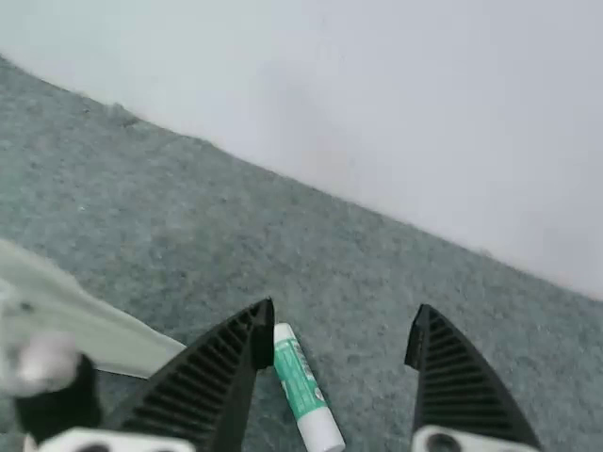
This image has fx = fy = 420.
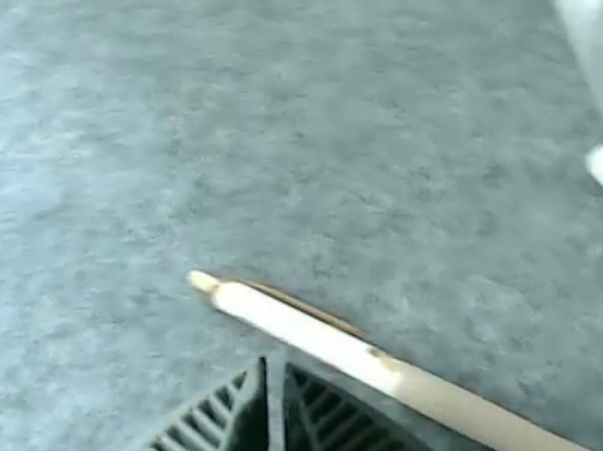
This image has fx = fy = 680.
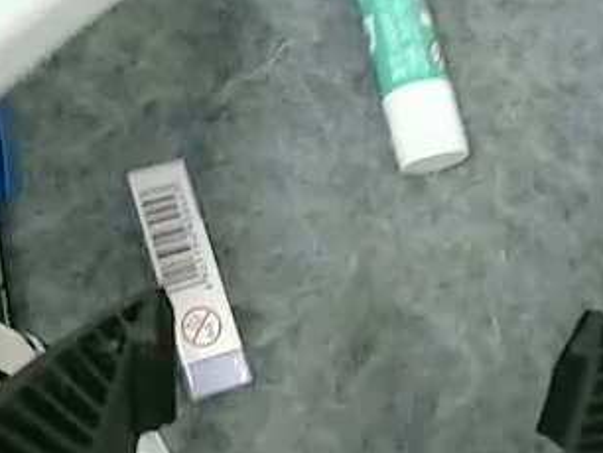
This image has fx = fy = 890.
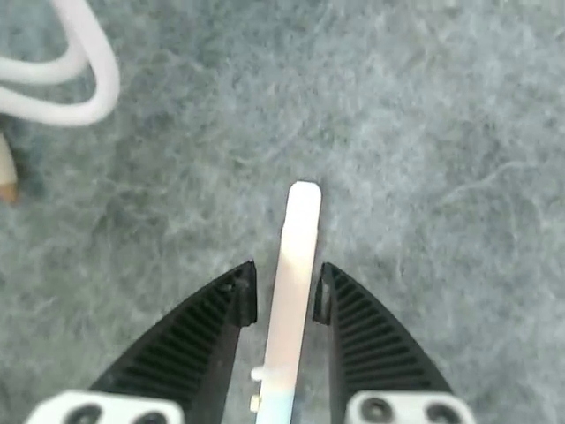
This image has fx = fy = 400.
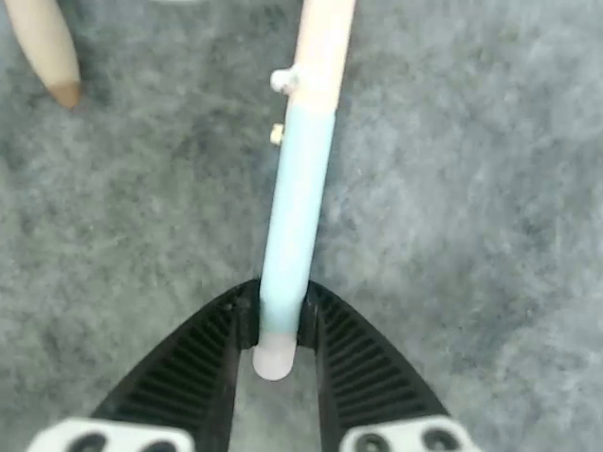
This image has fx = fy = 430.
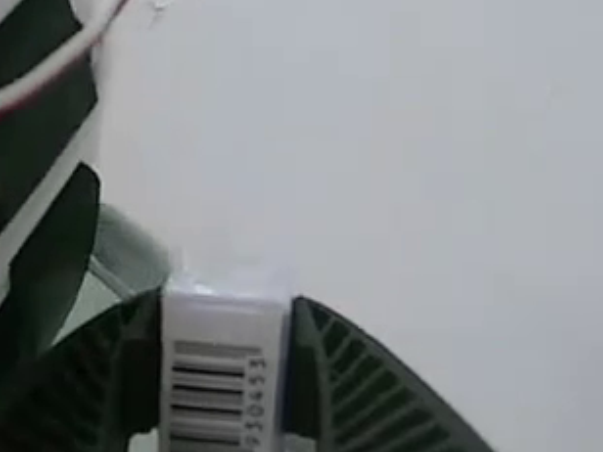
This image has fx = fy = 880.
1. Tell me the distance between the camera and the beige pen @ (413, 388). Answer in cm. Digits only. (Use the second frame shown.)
16.8
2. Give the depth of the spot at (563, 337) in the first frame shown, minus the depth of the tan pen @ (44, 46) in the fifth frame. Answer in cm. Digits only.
22.3
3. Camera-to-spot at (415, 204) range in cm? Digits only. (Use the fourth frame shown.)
14.7
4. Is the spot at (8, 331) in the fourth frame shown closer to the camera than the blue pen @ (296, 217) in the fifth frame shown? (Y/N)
N.
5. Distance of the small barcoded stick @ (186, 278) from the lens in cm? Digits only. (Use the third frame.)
22.5
